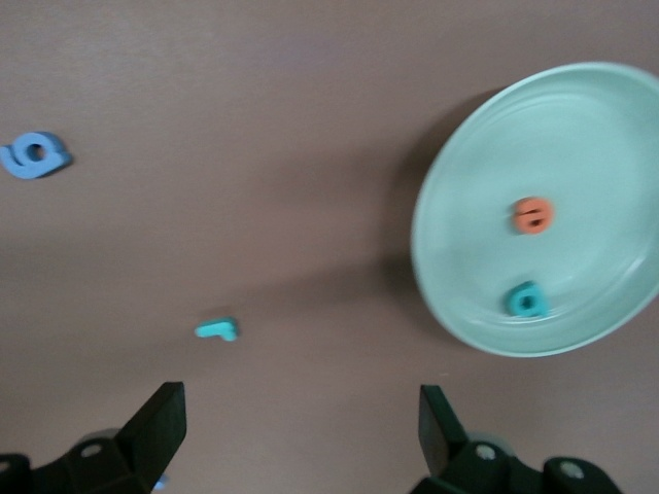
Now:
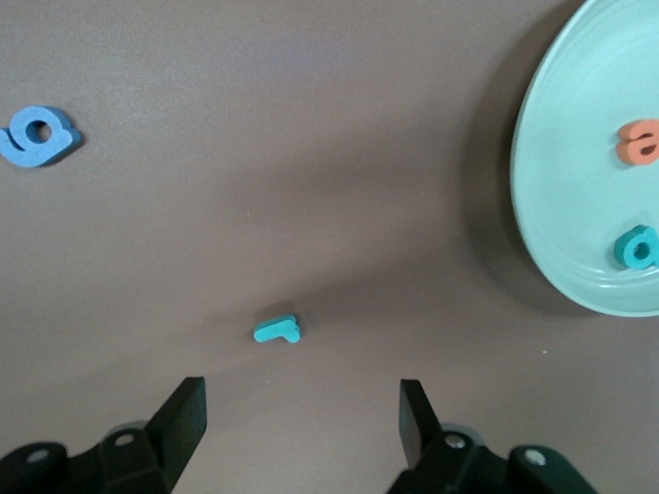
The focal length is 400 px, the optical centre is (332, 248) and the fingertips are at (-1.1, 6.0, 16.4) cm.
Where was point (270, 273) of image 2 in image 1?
[215, 282]
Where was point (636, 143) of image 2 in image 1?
[527, 216]
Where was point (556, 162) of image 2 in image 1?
[459, 222]
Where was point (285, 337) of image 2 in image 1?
[222, 336]
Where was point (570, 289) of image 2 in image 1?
[464, 331]
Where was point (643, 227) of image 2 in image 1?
[531, 283]
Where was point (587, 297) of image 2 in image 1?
[479, 339]
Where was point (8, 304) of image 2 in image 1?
out of view
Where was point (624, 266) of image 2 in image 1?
[512, 312]
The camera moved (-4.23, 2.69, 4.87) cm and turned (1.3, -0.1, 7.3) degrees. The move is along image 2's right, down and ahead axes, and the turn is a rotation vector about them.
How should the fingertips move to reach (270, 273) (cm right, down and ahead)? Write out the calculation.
Match in image 1: (215, 282)
Lens distortion: small
With the camera's turn undone = (215, 282) rotated by (-1.3, 0.1, -7.3) degrees = (221, 306)
Disparity in x = 221 - 270 = -49 px
Pixels from centre = 221 - 332 = -111 px
Depth = (focal length * move right - pixels from centre * move ahead) / disparity = (400 * (-4.23) - (-111) * 4.87) / (-49) = (-1692 - (-540.57)) / (-49) = -1151.43 / (-49) = 23.5 cm
Right of the camera = (x - centre x) * depth / focal length = (270 - 332) * 23.5 / 400 = -3.6 cm
Down from the camera = (y - centre y) * depth / focal length = (273 - 248) * 23.5 / 400 = 1.5 cm
From the fingertips = (right, down, depth) - fingertips = (-3.6, 1.5, 23.5) - (-1.1, 6.0, 16.4) = (-2.5, -4.5, 7.1) cm
Would closing now pinch that exact spot? no
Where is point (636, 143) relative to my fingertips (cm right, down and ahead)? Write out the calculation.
Match in image 1: (527, 216)
Lens distortion: small
With the camera's turn undone = (527, 216) rotated by (-1.3, 0.1, -7.3) degrees = (522, 201)
Disparity in x = 522 - 636 = -114 px
Pixels from centre = 522 - 332 = 190 px
Depth = (focal length * move right - pixels from centre * move ahead) / disparity = (400 * (-4.23) - 190 * 4.87) / (-114) = (-1692 - 925.3) / (-114) = -2617.3 / (-114) = 23.0 cm
Right of the camera: about 17.8 cm
Down from the camera: about -6.1 cm
From the fingertips = (right, down, depth) - fingertips = (17.8, -6.1, 23.0) - (-1.1, 6.0, 16.4) = (18.9, -12.1, 6.6) cm
Would closing now pinch that exact spot? no
